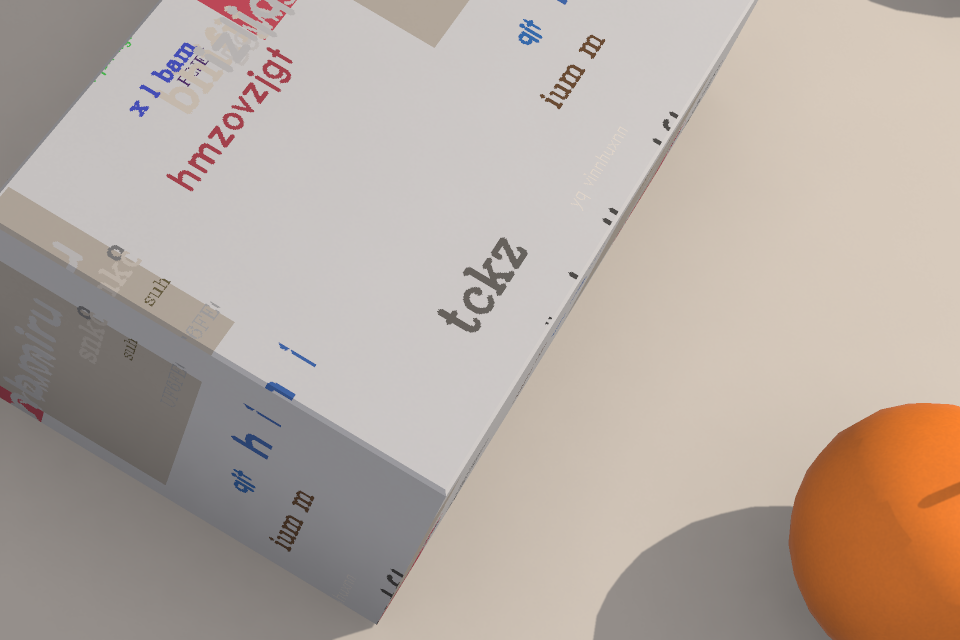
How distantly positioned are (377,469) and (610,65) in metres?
0.120

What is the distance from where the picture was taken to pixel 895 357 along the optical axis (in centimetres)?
63.9

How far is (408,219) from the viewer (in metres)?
0.546

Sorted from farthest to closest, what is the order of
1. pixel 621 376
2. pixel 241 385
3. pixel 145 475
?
pixel 621 376
pixel 145 475
pixel 241 385

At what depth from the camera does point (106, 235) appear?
0.523 meters

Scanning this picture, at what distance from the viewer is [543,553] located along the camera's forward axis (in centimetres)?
58.2

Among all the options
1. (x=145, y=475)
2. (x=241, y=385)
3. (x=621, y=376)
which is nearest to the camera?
(x=241, y=385)

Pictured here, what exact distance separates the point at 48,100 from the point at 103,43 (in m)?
0.023

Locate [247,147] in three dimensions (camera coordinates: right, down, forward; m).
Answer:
(-0.049, -0.036, 0.544)

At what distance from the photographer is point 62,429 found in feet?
1.845

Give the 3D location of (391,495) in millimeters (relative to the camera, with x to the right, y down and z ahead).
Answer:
(-18, 35, 521)

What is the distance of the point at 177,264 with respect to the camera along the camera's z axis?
1.719ft

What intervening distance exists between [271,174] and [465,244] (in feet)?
0.142

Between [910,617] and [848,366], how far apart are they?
9.7 cm

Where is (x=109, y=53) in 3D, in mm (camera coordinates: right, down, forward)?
(-89, -64, 624)

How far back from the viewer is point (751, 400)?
0.620 m

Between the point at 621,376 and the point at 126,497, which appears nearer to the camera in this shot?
the point at 126,497

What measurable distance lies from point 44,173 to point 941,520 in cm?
20.0

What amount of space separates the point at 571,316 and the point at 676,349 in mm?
27

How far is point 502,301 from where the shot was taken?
541 mm

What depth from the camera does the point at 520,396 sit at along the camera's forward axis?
1.978 feet

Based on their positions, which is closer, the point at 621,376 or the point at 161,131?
the point at 161,131
